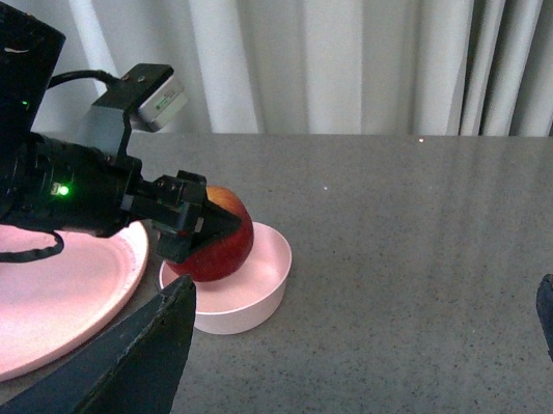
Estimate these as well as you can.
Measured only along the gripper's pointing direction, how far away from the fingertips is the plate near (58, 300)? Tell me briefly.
8.6 inches along the approach axis.

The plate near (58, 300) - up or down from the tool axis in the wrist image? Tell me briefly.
Go down.

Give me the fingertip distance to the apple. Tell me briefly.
It measures 11.1 inches.

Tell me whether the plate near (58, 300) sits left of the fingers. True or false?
true

